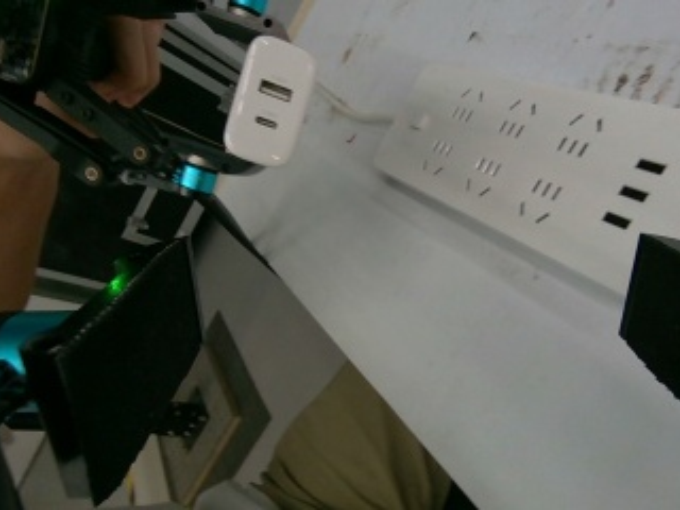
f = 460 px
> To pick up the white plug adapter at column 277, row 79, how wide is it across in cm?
2.6 cm
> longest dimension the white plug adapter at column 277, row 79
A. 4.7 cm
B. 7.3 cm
A
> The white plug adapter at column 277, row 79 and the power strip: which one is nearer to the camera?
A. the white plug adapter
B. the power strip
A
